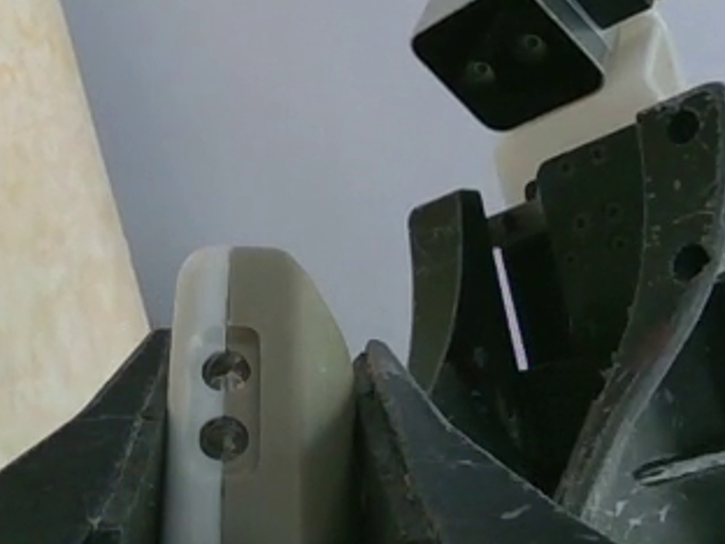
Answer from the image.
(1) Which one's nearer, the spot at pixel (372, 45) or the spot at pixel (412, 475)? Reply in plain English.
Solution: That's the spot at pixel (412, 475).
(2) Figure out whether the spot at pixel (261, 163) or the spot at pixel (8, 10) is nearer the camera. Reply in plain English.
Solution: The spot at pixel (8, 10), it seems.
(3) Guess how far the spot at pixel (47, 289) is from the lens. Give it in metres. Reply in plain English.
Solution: About 0.565 m from the camera.
